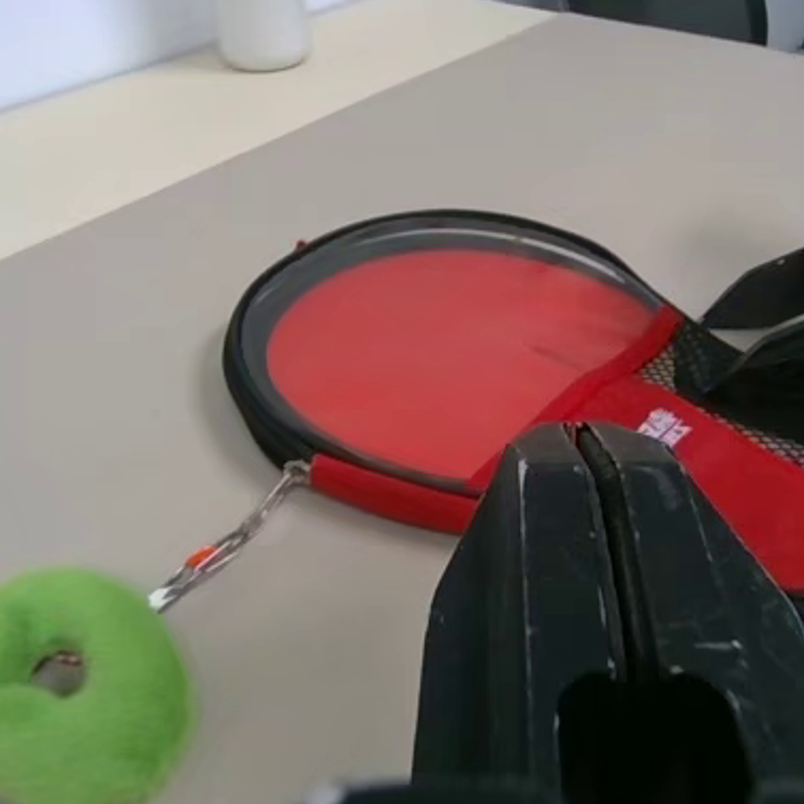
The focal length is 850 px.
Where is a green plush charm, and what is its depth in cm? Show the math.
Position in the image: (82, 753)
Edge pixels: (10, 802), (120, 583)
Span in pixels = √((120 - 10)² + (802 - 583)²) = 245 px
Actual span ≈ 6.1 cm
Distance from the camera = focal length · actual span / span in pixels = 850 · 6.1 / 245 = 21.2 cm
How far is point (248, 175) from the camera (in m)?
0.507
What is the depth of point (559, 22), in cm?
80.1
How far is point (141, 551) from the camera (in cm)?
27.1
